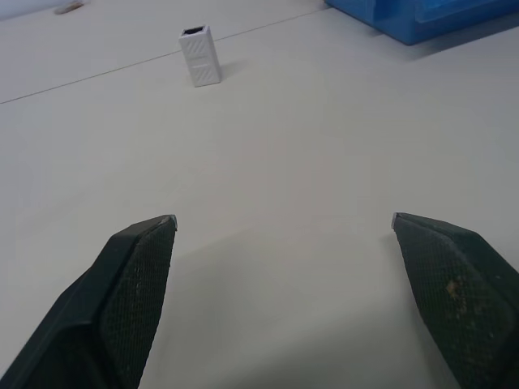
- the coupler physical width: 0.9 inches
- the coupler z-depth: 8.4 inches
